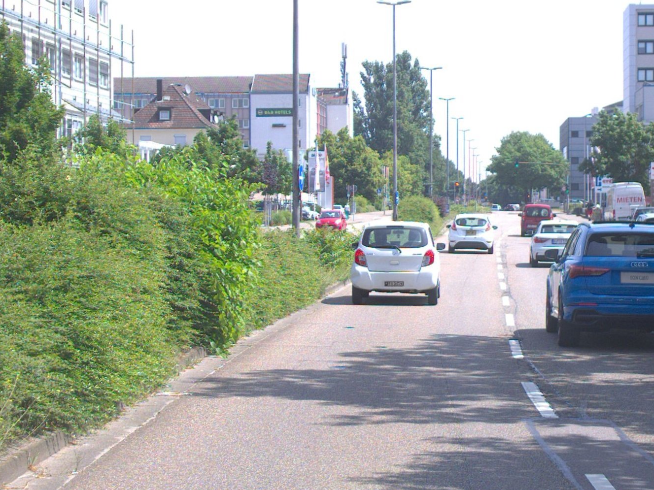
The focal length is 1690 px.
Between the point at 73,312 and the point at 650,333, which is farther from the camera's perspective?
the point at 650,333

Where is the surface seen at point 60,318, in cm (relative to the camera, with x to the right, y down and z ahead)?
(-183, 50, 1168)

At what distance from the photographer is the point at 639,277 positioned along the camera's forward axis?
19.9 m

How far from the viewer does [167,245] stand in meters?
15.0

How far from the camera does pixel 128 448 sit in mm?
11830

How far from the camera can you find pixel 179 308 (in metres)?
15.2

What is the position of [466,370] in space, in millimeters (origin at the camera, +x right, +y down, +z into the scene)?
(1536, 1365, 18469)

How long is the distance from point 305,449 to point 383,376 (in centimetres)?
574

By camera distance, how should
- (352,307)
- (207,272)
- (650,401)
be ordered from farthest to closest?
(352,307) → (207,272) → (650,401)

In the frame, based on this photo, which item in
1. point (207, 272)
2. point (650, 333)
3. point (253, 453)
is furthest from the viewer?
point (650, 333)

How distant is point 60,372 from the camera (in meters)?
11.2

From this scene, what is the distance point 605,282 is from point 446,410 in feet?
20.5

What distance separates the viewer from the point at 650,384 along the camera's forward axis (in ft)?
56.0

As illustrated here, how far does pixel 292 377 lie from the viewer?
56.9 ft

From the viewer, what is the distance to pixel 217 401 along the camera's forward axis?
1474 centimetres

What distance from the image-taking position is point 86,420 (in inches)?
450

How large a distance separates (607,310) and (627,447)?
25.8 ft

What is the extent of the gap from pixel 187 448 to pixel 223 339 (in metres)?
7.83

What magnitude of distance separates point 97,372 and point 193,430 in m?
1.15

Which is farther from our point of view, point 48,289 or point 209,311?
point 209,311

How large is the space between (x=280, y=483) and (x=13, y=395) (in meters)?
1.69

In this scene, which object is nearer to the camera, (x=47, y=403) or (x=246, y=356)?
(x=47, y=403)

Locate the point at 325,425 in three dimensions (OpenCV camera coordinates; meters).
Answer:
(-0.01, 1.41, 13.23)
